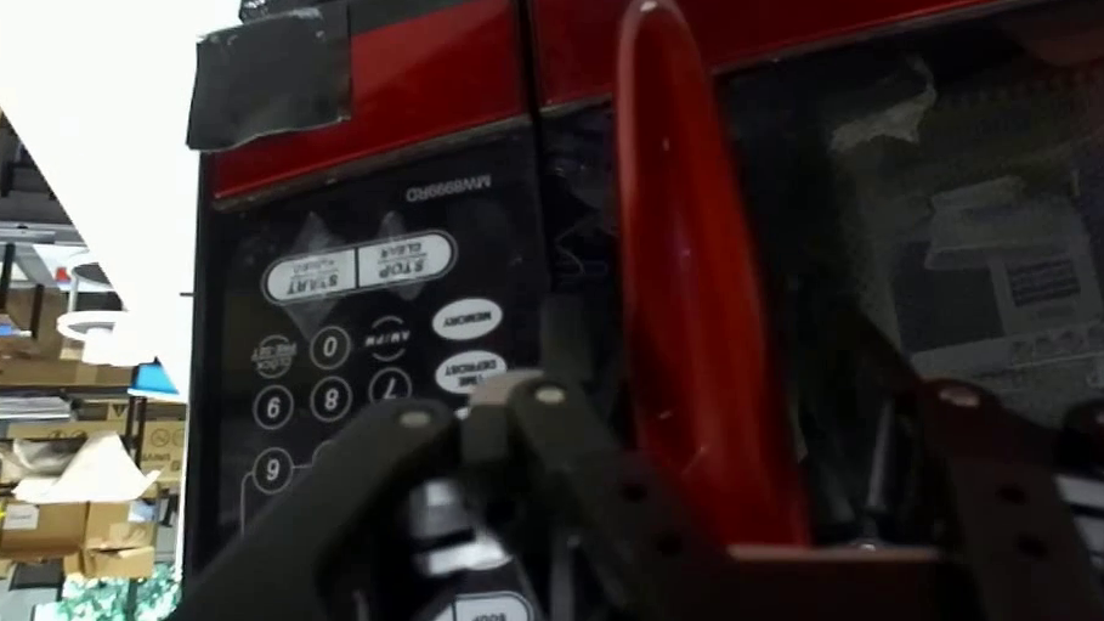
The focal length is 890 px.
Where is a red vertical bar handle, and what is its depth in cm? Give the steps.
Position in the image: (680, 254)
Opposite edges: (623, 287), (755, 261)
Apparent span = √((755 - 623)² + (287 - 261)²) = 135 px
Physical span ≈ 2.5 cm
Distance = focal length · physical span / apparent span = 890 · 2.5 / 135 = 16.5 cm
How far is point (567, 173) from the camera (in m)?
0.220
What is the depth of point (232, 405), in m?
0.225
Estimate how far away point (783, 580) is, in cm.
9.0
